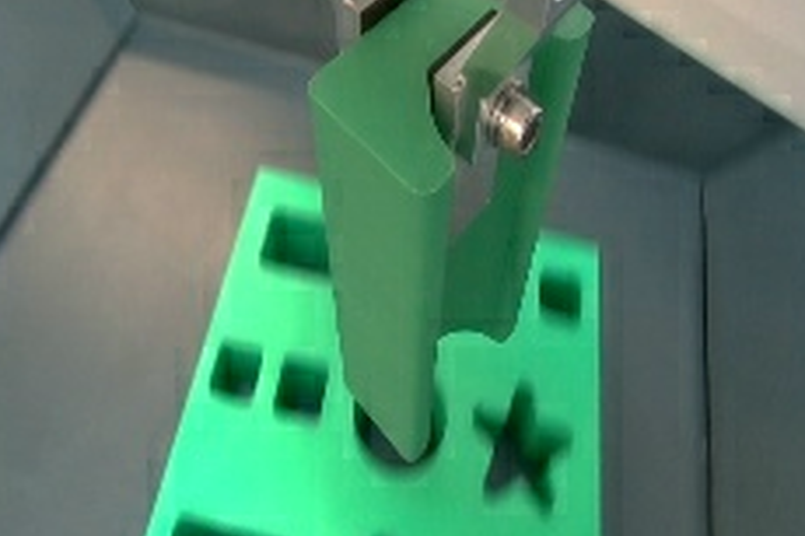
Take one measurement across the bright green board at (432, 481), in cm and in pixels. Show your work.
True size ≈ 22.8 cm
Endpoints: (181, 425), (598, 519)
Size in pixels = √((598 - 181)² + (519 - 425)²) = 427 px
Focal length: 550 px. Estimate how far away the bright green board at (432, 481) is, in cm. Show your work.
Depth = focal length × true size / size in pixels = 550 × 22.8 / 427 = 29.4 cm
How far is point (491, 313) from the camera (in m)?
0.19
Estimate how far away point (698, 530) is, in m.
0.34
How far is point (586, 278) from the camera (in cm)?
34.5
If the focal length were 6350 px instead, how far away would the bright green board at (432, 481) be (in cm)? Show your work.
Depth = focal length × true size / size in pixels = 6350 × 22.8 / 427 = 339.1 cm
